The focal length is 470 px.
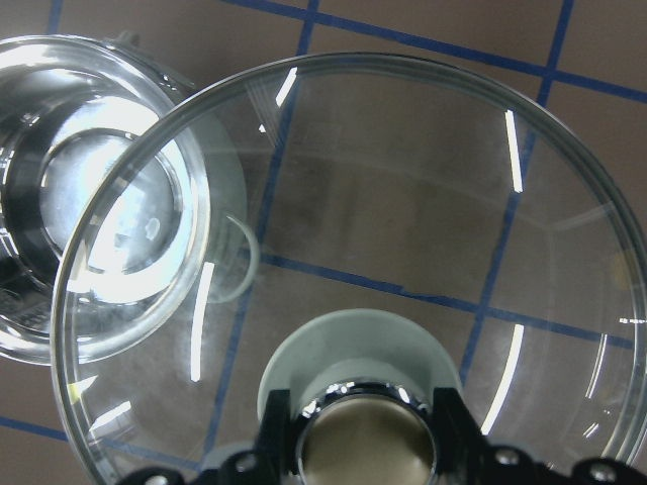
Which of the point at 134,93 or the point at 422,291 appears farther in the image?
the point at 422,291

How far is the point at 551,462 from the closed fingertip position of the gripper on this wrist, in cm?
12.1

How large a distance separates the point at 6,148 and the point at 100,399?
322mm

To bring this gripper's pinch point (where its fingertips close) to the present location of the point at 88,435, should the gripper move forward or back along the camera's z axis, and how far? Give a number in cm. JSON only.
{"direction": "forward", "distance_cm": 3.1}

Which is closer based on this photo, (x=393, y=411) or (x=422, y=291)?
(x=393, y=411)

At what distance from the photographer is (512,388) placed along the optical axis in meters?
0.397

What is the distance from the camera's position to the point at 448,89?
0.184 m

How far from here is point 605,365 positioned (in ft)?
0.743

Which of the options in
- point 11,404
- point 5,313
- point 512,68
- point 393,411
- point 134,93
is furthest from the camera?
point 11,404

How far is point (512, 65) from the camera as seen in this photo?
44.8 centimetres

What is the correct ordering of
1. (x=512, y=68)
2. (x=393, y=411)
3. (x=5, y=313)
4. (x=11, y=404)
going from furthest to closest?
1. (x=11, y=404)
2. (x=512, y=68)
3. (x=5, y=313)
4. (x=393, y=411)

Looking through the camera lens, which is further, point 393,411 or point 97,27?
point 97,27

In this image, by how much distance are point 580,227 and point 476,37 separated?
0.311 m

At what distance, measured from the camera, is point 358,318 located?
0.152 meters

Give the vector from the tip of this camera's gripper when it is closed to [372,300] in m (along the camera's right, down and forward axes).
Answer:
(0.027, -0.006, 0.251)

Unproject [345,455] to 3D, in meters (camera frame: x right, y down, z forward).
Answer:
(0.004, 0.059, 0.128)

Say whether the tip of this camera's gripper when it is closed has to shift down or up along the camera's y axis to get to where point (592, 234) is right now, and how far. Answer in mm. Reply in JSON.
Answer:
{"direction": "up", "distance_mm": 62}

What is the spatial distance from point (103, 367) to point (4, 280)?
0.272 meters

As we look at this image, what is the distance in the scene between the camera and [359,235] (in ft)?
1.452

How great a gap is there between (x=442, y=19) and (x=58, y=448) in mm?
590

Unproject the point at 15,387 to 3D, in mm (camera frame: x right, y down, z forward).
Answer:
(-332, 157, 490)

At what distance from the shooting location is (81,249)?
0.190 meters

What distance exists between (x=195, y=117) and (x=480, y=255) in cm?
33.6

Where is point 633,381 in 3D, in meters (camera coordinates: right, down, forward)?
(0.133, 0.062, 0.203)

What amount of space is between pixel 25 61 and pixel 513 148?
0.348m

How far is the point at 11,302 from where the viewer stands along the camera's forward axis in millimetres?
389

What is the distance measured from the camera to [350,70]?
0.599ft
